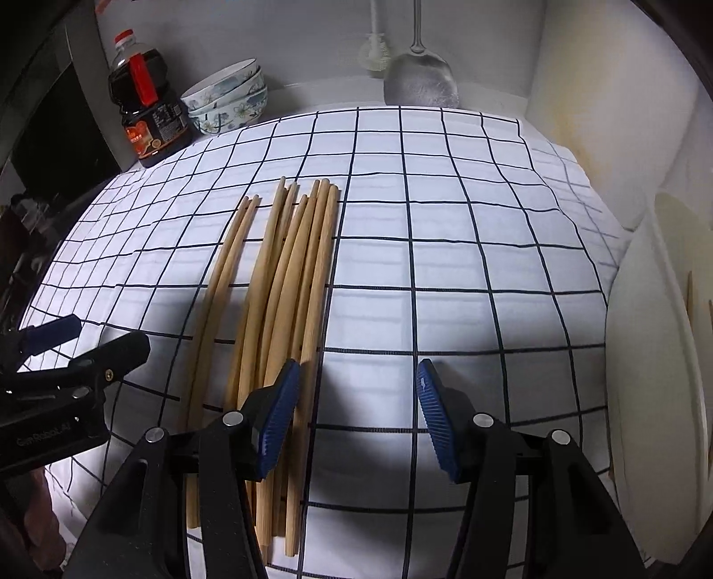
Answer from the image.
Question: I want to know how far the spot at (519,507) is from the camera. A rough figure will do. Tell me briefly.
Answer: Estimated at 8 cm.

Question: Identify whichever of the spot at (299,118) and the spot at (217,444) lies farther from the camera. Tell me briefly.
Answer: The spot at (299,118), it's more distant.

Question: Need the farther of the spot at (342,183) and the spot at (229,125) from the camera. Tell me briefly.
Answer: The spot at (229,125).

Question: Can you tell if the spot at (320,480) is more than 5.9 cm away from the camera? Return a boolean.
Answer: True

